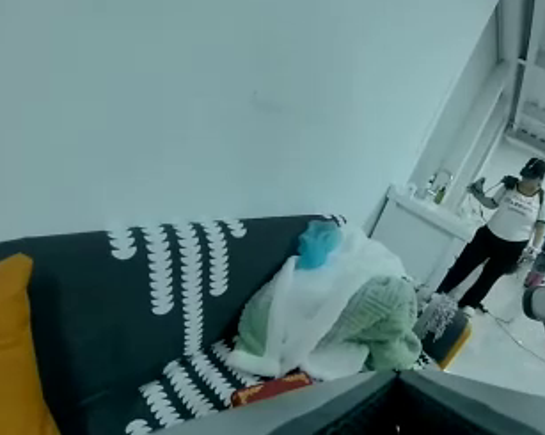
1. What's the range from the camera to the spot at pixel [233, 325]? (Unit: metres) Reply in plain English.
Measured from the camera, the spot at pixel [233, 325] is 0.692 metres away.
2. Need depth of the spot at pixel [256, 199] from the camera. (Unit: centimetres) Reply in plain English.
From the viewpoint of this photo, the spot at pixel [256, 199] is 71.9 centimetres away.
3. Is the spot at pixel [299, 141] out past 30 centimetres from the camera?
Yes
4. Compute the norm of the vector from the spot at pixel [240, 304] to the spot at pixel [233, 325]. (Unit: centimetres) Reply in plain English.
In the real scene, the spot at pixel [240, 304] and the spot at pixel [233, 325] are separated by 6.0 centimetres, point to point.
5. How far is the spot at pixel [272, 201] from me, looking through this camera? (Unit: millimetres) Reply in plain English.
The estimated depth of the spot at pixel [272, 201] from the camera is 760 millimetres.
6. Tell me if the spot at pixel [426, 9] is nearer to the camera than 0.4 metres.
No
